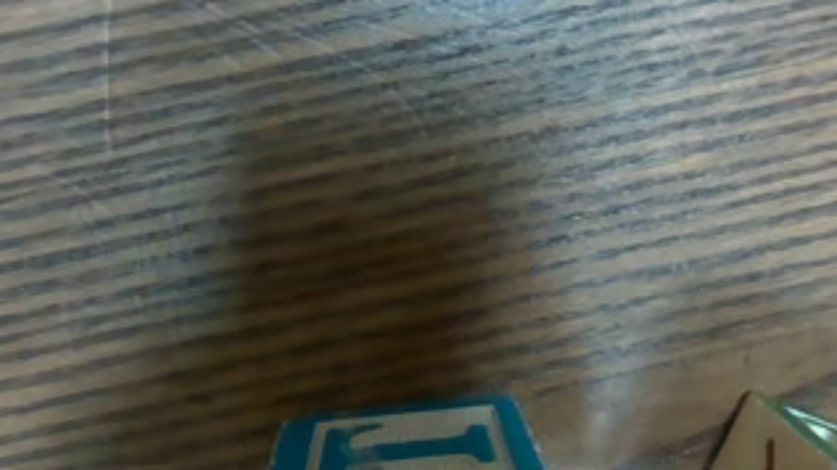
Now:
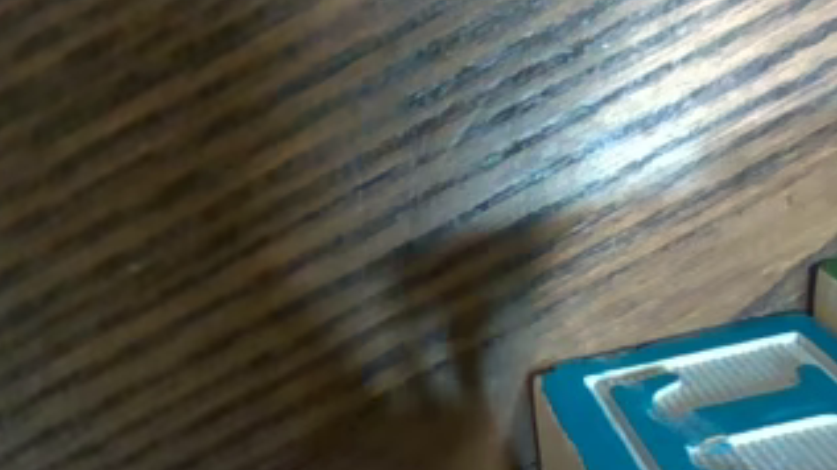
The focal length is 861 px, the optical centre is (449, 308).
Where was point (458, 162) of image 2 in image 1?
[516, 265]
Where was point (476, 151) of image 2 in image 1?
[530, 261]
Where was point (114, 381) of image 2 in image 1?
[234, 353]
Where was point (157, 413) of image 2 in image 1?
[254, 385]
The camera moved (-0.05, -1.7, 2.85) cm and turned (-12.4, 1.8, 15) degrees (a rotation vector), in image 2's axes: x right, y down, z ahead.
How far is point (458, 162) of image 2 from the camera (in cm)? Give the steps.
In image 1: (516, 265)
Lens distortion: small
Corrected for the turn = (516, 265) rotated by (12.4, -1.8, -15) degrees = (452, 62)
Parallax in y = 62 - 162 = -100 px
Pixels from centre = 62 - 308 = -246 px
Depth = (focal length * move down - pixels from centre * move ahead) / parallax = (861 * (-1.7) - (-246) * 2.85) / (-100) = (-1463.7 - (-701.1)) / (-100) = -762.6 / (-100) = 7.6 cm
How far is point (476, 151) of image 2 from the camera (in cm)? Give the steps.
In image 1: (530, 261)
Lens distortion: small
Corrected for the turn = (530, 261) rotated by (12.4, -1.8, -15) degrees = (465, 54)
Parallax in y = 54 - 151 = -97 px
Pixels from centre = 54 - 308 = -254 px
Depth = (focal length * move down - pixels from centre * move ahead) / parallax = (861 * (-1.7) - (-254) * 2.85) / (-97) = (-1463.7 - (-723.9)) / (-97) = -739.8 / (-97) = 7.6 cm
